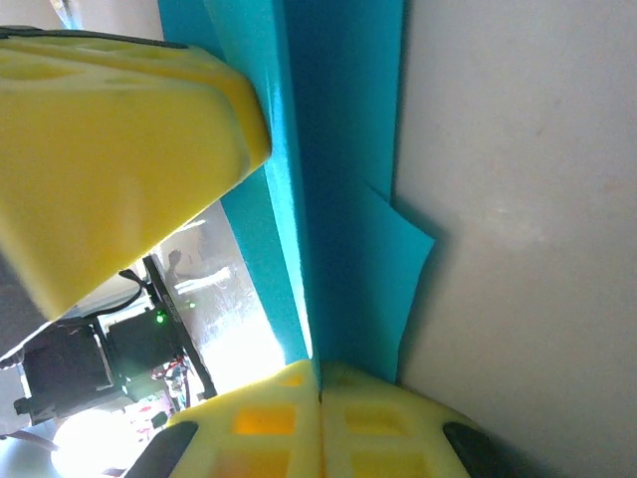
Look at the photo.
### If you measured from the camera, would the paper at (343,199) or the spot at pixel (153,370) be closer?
the paper at (343,199)

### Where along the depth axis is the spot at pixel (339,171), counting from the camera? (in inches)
2.6 in

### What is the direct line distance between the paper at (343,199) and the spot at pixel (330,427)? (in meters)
0.037 m

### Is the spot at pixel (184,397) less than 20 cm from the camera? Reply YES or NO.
NO

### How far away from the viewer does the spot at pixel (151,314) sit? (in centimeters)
42.3 cm

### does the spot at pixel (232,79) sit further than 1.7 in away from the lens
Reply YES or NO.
YES

